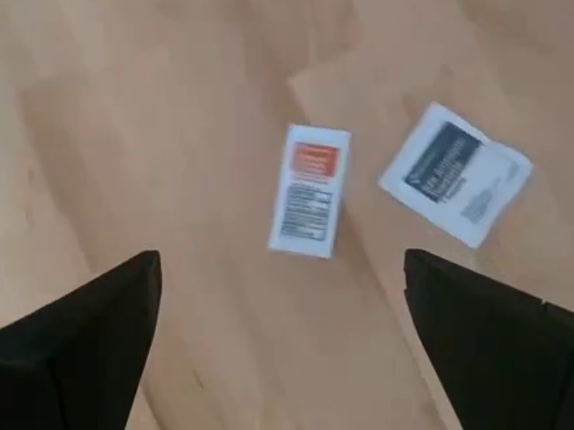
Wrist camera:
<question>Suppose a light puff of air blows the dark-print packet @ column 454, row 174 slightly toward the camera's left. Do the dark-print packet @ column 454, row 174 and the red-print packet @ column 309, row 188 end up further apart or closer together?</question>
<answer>closer together</answer>
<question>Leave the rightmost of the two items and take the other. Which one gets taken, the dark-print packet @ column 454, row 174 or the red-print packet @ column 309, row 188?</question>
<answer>the red-print packet</answer>
